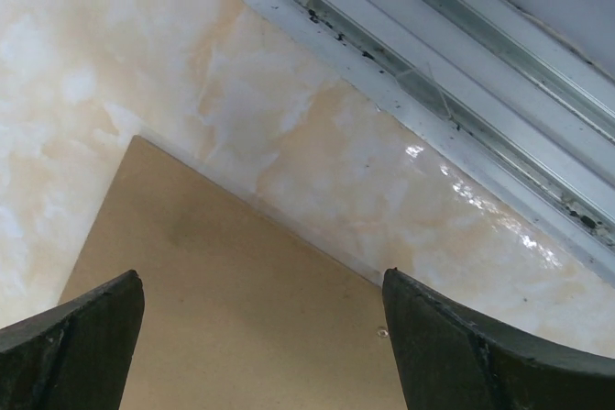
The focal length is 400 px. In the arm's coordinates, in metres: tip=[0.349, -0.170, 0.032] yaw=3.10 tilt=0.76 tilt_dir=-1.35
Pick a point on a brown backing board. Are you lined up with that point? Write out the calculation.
Brown backing board: at (263, 360)
Spot straight below the gripper: (271, 267)
Error right in the picture ≈ -0.004 m
Error up in the picture ≈ -0.041 m
Picture right, in the arm's axes = (cos(yaw), sin(yaw)) = (cos(3.10), sin(3.10)) = (-0.999, 0.042)
Picture up, in the arm's axes = (-sin(yaw), cos(yaw)) = (-0.042, -0.999)
Move = error right × picture right + error up × picture up = -0.004 × (-0.999, 0.042) + (-0.041) × (-0.042, -0.999) = (0.006, 0.041) m
New position = tip + move = (0.349, -0.170) + (0.006, 0.041) = (0.355, -0.129) m
Distance to move = √(0.006² + 0.041²) = 0.041 m
Lined up (within 0.02 m)? 0.041 ≥ 0.02, so no
